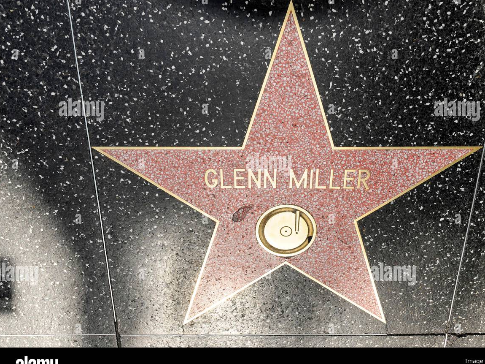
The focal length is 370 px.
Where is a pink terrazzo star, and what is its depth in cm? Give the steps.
Position in the image: (301, 149)
Edge pixels: (101, 151), (476, 149)
Span in pixels = √((476 − 101)² + (151 − 149)²) = 375 px
Actual span ≈ 88.3 cm
Depth = focal length × actual span ÷ span in pixels = 370 × 88.3 ÷ 375 = 87.1 cm
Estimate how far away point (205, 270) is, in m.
0.90
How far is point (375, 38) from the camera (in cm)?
81.3
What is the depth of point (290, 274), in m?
0.91
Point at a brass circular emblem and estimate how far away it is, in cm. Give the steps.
Position in the image: (285, 230)
Edge pixels: (255, 232), (316, 229)
Span in pixels = √((316 − 255)² + (232 − 229)²) = 61 px
Actual span ≈ 14.6 cm
Depth = focal length × actual span ÷ span in pixels = 370 × 14.6 ÷ 61 = 88.6 cm
